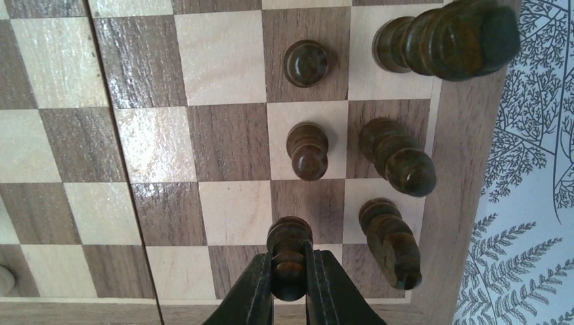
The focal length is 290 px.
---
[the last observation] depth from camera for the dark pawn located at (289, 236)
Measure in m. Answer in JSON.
{"result_m": 0.100}
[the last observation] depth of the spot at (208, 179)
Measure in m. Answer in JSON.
{"result_m": 0.117}
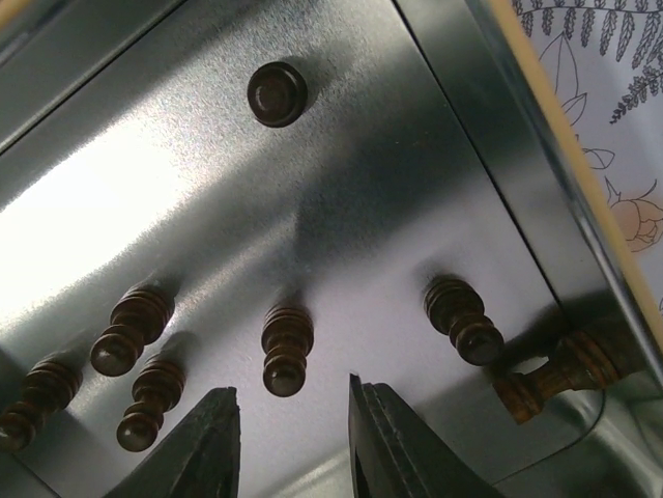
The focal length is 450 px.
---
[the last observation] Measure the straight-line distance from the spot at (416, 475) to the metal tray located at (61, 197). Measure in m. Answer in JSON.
{"result_m": 0.117}
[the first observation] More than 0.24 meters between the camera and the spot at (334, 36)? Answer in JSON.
{"result": false}
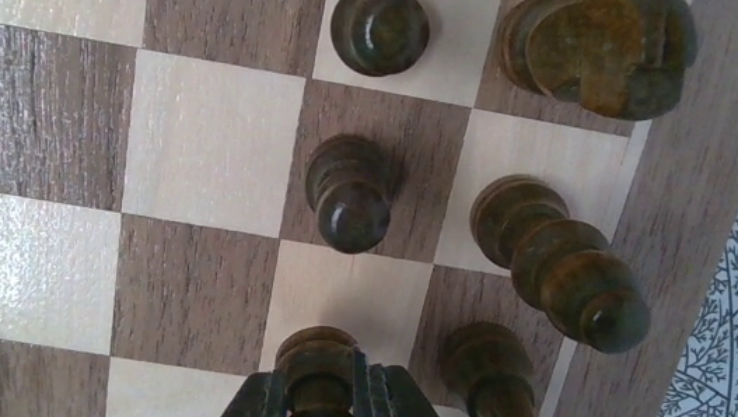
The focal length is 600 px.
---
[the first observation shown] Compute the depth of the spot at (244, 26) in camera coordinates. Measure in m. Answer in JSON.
{"result_m": 0.098}
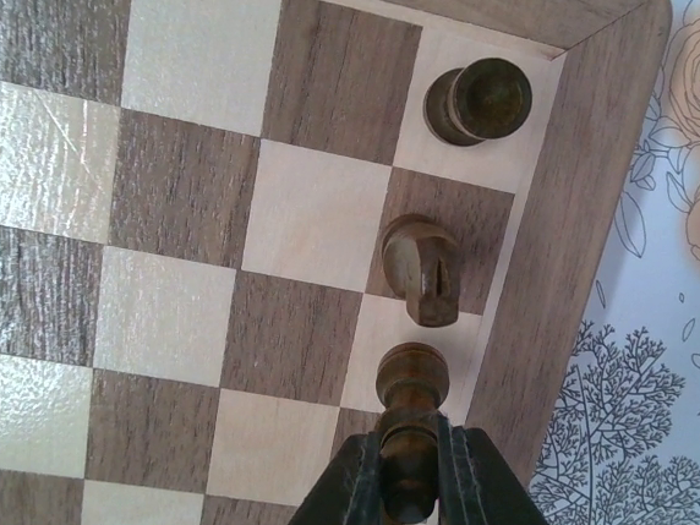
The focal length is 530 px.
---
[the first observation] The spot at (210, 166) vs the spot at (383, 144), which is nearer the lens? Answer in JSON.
{"result": "spot at (383, 144)"}
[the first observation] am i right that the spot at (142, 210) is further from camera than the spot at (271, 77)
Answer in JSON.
{"result": true}
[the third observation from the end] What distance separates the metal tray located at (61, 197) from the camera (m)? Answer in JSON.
{"result_m": 0.122}
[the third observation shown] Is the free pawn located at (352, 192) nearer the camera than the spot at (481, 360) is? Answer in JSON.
{"result": true}
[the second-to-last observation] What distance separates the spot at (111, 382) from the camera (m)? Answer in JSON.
{"result_m": 0.120}
